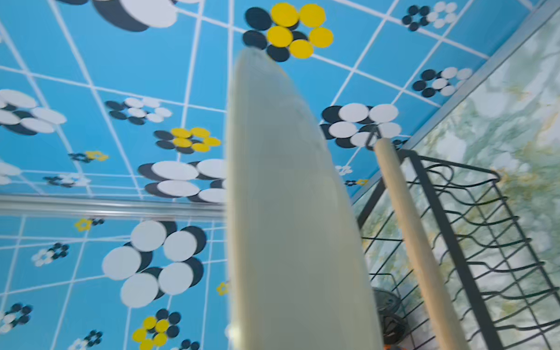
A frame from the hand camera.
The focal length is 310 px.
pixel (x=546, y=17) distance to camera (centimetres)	31
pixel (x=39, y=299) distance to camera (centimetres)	85
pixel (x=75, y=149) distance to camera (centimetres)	73
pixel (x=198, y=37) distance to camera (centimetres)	45
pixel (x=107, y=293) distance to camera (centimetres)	87
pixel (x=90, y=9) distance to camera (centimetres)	44
